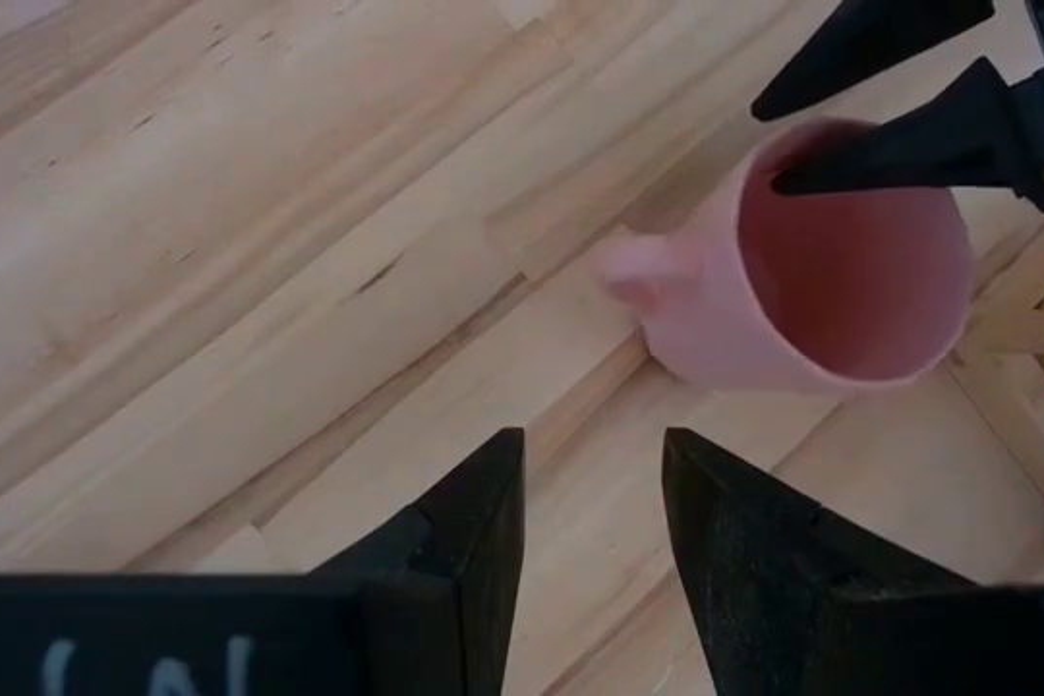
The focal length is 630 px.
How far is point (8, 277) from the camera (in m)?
0.244
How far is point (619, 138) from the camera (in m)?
0.289
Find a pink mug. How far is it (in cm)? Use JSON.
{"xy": [845, 263], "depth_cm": 23.9}
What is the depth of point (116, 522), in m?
0.247
